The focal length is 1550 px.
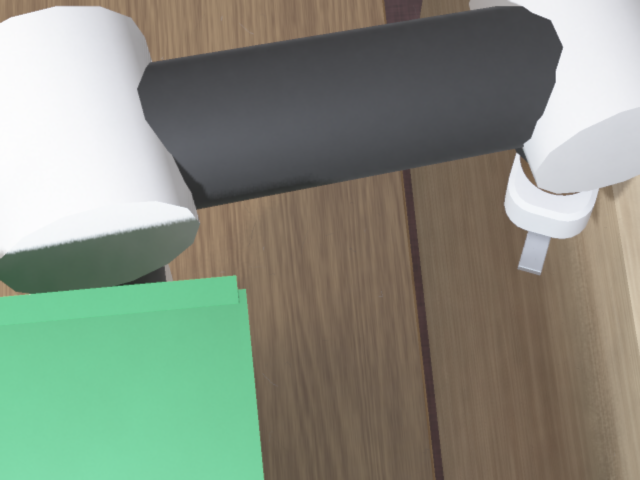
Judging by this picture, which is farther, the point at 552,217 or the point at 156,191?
the point at 552,217

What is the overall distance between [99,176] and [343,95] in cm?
12.8

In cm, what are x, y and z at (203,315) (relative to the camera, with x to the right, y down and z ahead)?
(-4.8, 3.1, 64.5)

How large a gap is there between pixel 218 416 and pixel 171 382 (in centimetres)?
2.4

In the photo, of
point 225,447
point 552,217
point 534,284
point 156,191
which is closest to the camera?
point 225,447

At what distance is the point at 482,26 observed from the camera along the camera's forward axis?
76.9 centimetres

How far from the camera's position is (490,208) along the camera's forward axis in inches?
60.29

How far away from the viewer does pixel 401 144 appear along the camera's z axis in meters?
0.754

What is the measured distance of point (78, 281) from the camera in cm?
74.2

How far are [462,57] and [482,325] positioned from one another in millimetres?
899

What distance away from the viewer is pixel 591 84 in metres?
0.759

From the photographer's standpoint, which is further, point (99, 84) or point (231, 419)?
point (99, 84)

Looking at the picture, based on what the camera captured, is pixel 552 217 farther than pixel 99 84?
Yes

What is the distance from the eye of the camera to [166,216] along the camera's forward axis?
70.4cm

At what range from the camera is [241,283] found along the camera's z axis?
1158 mm

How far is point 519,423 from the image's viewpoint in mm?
1442

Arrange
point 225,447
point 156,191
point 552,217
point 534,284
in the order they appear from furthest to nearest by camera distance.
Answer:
point 534,284
point 552,217
point 156,191
point 225,447

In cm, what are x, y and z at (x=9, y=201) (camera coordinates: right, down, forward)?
(-13.7, -1.7, 68.8)

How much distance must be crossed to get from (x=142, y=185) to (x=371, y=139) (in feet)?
0.398

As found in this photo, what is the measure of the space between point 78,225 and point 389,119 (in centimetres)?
16.0

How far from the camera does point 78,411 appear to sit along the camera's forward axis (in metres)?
0.628

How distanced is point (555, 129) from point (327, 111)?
11.8 centimetres

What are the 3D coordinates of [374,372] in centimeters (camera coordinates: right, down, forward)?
(4.0, 9.7, 113.3)
